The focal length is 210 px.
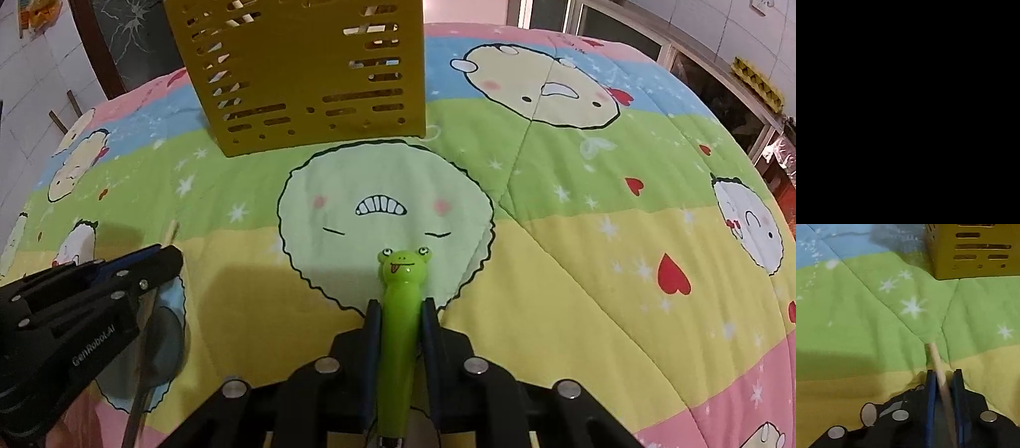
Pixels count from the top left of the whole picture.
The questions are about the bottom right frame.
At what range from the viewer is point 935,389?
106 mm

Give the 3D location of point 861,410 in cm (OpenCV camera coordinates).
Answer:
(-3.0, 4.6, 12.0)

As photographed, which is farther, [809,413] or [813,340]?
[813,340]

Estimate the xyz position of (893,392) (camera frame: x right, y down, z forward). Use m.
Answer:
(-0.009, 0.035, 0.124)

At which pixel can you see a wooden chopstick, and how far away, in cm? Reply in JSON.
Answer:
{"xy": [940, 370], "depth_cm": 12.4}

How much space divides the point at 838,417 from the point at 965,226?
15.6 centimetres

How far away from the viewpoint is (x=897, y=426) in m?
0.076

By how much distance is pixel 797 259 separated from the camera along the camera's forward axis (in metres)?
0.198

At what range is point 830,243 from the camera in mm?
207

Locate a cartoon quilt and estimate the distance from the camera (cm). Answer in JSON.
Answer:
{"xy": [826, 280], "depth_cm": 17.6}

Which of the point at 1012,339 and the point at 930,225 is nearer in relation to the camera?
the point at 1012,339

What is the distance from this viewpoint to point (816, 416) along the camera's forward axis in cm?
11.9

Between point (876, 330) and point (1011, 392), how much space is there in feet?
0.329

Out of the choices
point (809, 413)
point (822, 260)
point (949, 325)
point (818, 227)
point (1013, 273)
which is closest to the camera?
point (809, 413)

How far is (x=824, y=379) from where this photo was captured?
13.1cm

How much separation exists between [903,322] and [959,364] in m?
0.049

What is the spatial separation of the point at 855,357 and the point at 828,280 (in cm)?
8.4

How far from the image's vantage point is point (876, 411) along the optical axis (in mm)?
119

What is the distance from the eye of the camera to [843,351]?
0.140 meters
